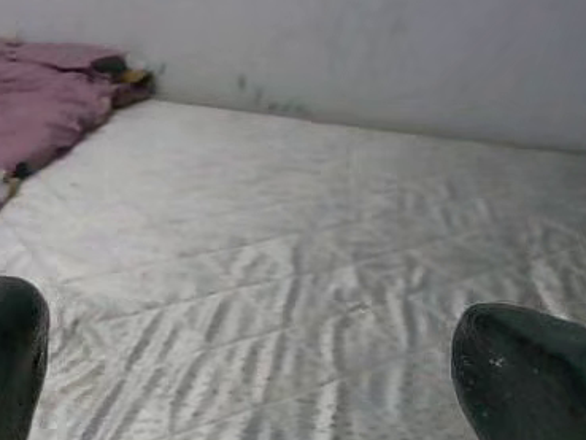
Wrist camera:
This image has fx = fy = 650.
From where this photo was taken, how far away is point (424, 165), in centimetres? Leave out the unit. 120.8
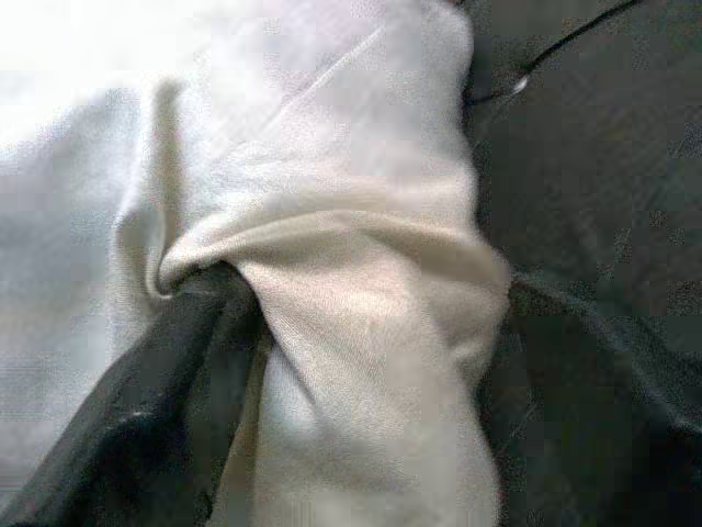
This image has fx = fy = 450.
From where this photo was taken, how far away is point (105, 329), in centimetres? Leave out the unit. 9.3
